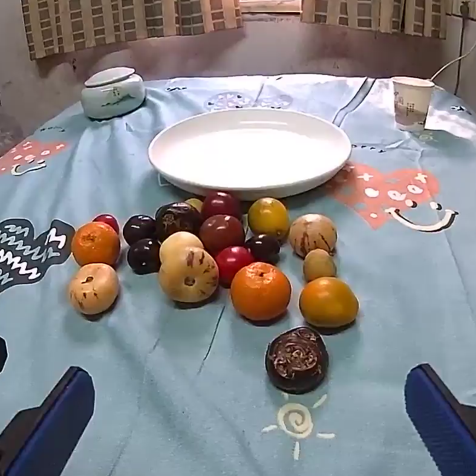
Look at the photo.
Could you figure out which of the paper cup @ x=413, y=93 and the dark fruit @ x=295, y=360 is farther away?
The paper cup.

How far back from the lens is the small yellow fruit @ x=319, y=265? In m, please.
0.294 meters.

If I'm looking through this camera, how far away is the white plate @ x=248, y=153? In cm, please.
48.7 centimeters.

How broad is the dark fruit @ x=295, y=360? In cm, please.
4.1 centimeters.

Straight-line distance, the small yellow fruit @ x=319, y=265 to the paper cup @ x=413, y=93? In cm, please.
39.1 centimeters.

